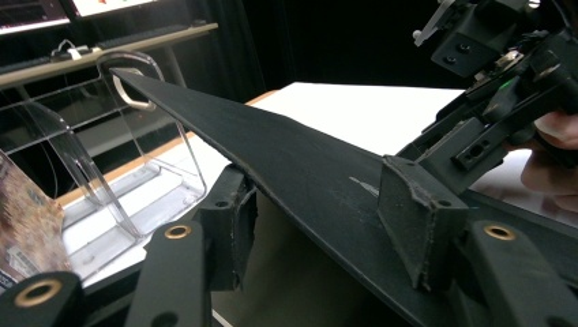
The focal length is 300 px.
Of the surface at <483, 22> and the surface at <97, 151>, is the latter farther from the camera? Answer in JSON.

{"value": true}

How much further from the lens than the surface at <439, 218> is the surface at <535, 57>, in inches? Answer in JSON.

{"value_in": 3.5}

How far away from the viewer does the surface at <555, 161> sit, in inches? Answer in JSON.

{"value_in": 6.9}

Please tell me the depth of the surface at <447, 236> as seen from the camera. I need it in inches. Answer in JSON.

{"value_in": 2.7}

Can you estimate how far the surface at <535, 57> is from the surface at <318, 309>, in inches? Answer in JSON.

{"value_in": 7.4}

